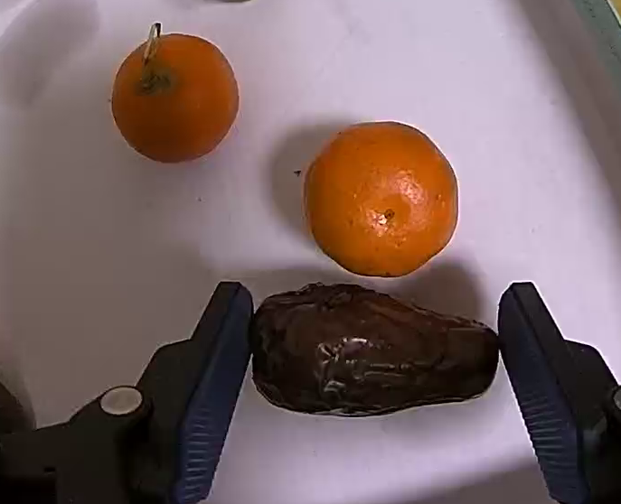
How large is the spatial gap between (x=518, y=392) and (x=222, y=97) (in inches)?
3.97

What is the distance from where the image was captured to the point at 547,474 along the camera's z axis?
0.084 meters

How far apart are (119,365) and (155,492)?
9.6 cm

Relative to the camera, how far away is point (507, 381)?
0.435 feet

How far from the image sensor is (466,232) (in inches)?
5.47

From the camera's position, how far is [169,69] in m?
0.133

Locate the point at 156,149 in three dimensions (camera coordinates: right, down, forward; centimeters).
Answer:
(-4.2, -2.6, 14.4)

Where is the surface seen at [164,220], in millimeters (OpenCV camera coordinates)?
(-44, -8, 162)

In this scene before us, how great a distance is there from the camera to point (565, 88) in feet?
0.445

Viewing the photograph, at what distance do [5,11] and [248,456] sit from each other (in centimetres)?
19.7

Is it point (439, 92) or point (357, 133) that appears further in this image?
point (439, 92)

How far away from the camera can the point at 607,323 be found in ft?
0.417

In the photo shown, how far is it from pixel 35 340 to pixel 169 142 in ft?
0.284

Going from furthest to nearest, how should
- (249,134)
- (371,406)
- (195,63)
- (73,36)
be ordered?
1. (73,36)
2. (249,134)
3. (195,63)
4. (371,406)

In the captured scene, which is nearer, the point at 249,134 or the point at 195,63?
the point at 195,63

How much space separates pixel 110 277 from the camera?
6.48 inches

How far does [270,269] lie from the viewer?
0.152m
